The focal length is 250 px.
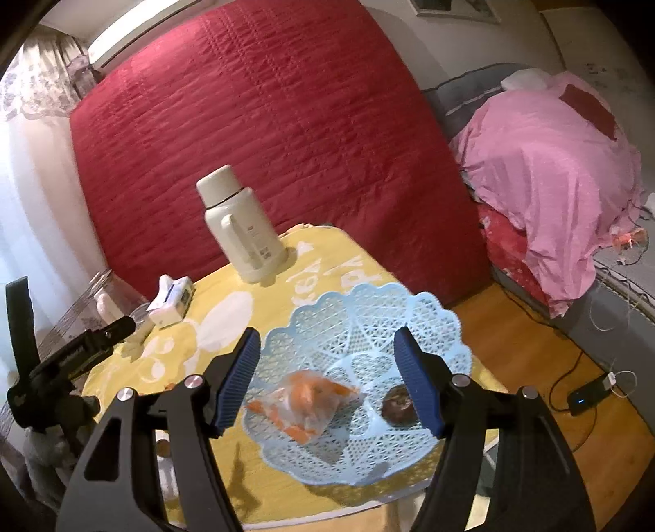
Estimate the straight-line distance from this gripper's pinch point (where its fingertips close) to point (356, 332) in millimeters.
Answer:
173

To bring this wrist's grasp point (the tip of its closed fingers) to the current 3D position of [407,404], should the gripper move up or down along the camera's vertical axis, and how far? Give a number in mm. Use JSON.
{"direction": "down", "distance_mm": 78}

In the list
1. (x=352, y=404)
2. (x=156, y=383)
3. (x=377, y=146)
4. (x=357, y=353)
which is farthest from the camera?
(x=377, y=146)

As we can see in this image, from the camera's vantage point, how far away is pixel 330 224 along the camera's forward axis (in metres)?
1.006

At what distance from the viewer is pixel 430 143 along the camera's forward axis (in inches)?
38.50

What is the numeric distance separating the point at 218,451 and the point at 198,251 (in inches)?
36.68

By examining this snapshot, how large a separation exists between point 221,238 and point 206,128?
0.735 metres

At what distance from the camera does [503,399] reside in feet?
0.205

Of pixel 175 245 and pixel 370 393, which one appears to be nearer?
pixel 370 393

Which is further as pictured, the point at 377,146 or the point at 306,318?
the point at 377,146

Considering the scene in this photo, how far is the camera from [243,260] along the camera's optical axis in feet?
1.628

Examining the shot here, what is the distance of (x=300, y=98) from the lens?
900 mm

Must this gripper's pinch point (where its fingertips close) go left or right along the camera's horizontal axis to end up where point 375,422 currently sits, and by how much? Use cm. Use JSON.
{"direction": "right", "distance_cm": 4.6}

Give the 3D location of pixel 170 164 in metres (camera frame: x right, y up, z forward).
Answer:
(-0.682, 0.460, 0.894)

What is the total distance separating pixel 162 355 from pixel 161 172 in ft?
2.850

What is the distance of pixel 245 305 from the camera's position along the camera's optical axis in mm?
458

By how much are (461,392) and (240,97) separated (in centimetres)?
119.2

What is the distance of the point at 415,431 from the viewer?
0.167 metres

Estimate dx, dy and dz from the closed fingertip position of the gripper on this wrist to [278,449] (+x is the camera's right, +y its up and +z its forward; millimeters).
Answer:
(-41, -119, 44)

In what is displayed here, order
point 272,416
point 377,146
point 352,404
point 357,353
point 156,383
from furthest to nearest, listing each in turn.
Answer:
point 377,146
point 156,383
point 357,353
point 352,404
point 272,416

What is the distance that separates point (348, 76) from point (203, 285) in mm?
1041

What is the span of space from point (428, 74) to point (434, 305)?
174.3 centimetres

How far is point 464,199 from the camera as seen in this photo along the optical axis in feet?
3.432

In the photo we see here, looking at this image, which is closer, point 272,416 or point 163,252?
point 272,416

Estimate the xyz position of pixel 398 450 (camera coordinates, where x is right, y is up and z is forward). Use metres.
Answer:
(0.059, -0.147, 0.157)

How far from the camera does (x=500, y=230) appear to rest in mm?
952

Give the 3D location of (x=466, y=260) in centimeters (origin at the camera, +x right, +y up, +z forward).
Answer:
(70.7, 4.0, 111.3)
